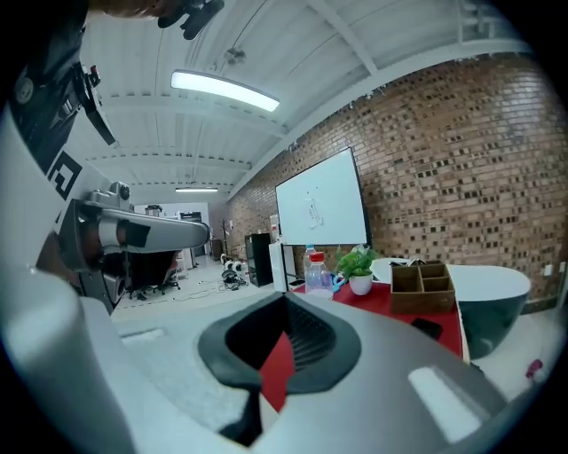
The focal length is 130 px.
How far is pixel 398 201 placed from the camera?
3.362 feet

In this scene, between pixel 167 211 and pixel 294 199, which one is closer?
pixel 294 199

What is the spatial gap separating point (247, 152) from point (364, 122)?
2.48 meters

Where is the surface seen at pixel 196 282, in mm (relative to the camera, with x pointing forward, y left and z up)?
(2921, 2270, -1464)

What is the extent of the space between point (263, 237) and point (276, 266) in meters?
0.82

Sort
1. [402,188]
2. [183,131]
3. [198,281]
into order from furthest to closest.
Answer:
[198,281] → [183,131] → [402,188]

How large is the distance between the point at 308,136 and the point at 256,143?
1.28 metres

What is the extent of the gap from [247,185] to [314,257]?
3559 millimetres

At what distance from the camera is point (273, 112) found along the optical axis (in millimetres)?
1774

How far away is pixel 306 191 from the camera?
4.990 ft

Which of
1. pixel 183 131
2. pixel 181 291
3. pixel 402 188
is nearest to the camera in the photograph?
pixel 402 188

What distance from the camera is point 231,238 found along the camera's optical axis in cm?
499.2

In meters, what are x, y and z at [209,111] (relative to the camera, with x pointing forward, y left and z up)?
(1.324, 1.021, 1.542)

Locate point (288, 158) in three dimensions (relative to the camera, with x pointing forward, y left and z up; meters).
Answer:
(2.149, -0.068, 1.157)

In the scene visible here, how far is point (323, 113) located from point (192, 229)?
2.20 m

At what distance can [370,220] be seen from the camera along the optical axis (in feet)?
4.12

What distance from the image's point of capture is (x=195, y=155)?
222.1 cm

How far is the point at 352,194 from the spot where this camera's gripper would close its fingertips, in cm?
122.2

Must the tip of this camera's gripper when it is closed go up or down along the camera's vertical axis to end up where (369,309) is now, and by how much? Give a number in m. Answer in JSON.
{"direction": "down", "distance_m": 0.220}

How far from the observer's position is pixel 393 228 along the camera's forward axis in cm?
108.2

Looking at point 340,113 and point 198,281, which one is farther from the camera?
point 198,281

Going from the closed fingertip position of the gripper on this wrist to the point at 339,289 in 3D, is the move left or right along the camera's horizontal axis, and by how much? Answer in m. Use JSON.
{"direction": "right", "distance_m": 0.247}

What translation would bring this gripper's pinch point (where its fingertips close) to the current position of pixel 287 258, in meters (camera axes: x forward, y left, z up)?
(2.006, -0.056, -0.478)

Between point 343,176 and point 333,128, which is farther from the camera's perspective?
point 333,128

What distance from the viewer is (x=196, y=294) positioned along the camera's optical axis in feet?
7.23

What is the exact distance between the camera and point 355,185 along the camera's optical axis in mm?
1081

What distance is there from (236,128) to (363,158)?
2.12m
